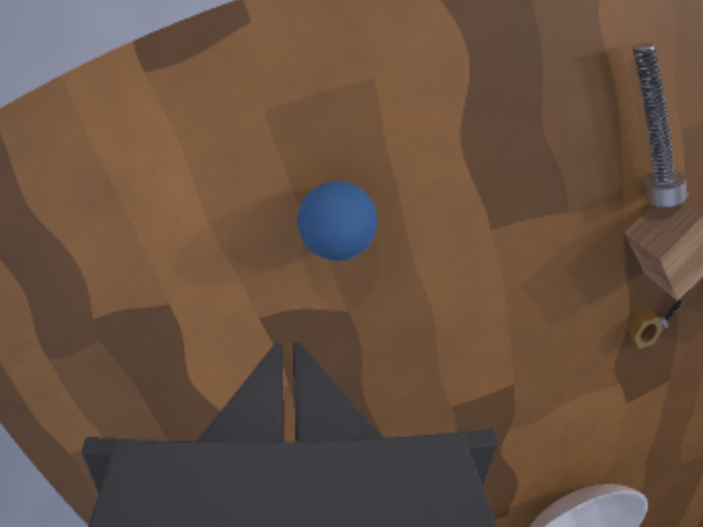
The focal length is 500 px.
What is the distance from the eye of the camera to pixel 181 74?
242 millimetres

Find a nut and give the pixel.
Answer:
(648, 333)

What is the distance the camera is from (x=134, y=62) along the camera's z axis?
23.5 centimetres

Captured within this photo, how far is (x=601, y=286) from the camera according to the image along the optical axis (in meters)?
0.332

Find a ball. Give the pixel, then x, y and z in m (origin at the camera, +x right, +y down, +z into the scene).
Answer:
(337, 220), at (-0.007, -0.021, 0.245)

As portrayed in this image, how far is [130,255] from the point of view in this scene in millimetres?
283

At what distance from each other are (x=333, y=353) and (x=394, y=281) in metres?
0.065

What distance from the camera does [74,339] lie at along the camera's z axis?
0.304 m

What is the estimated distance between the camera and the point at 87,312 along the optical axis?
29.6 cm

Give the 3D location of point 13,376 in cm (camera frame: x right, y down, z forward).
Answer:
(-25.6, 8.6, 31.2)

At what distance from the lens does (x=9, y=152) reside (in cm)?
24.4

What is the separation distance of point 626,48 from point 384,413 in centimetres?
30.1

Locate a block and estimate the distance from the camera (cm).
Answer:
(673,247), 27.3 cm

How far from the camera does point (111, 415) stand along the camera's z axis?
335 mm

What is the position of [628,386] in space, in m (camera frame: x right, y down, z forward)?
(0.243, 0.104, 0.382)

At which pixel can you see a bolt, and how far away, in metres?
(663, 179), 0.280 metres
